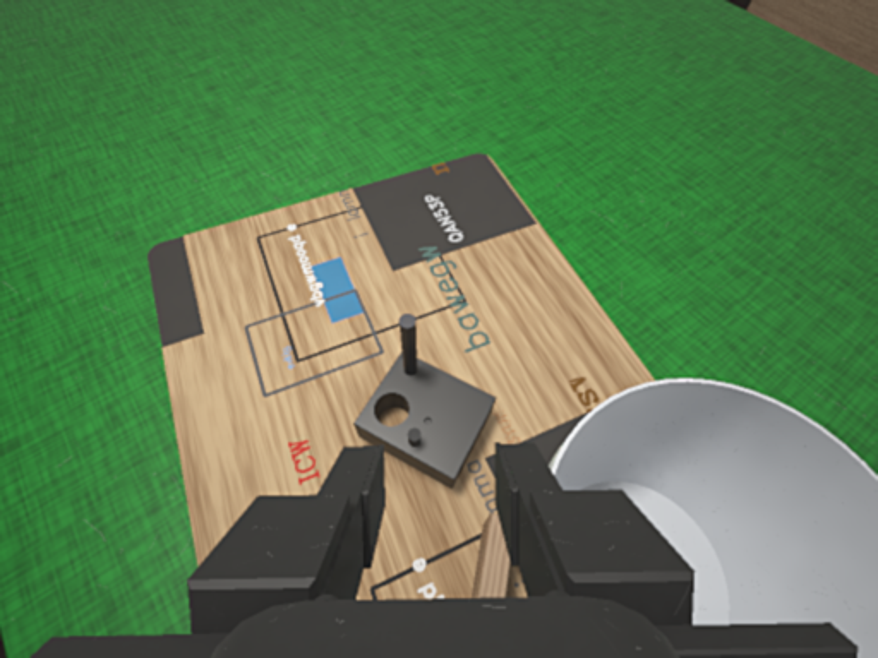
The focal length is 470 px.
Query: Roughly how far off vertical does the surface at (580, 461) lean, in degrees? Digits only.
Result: 15
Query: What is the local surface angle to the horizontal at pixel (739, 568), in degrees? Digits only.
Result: 67
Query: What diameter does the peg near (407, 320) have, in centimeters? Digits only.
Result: 1.0
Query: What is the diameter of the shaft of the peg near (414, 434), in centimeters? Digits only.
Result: 0.9
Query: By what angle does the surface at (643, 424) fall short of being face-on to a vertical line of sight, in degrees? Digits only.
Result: 82
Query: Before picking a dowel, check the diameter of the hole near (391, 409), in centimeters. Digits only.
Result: 2.5
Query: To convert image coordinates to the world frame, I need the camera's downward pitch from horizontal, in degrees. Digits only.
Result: 59
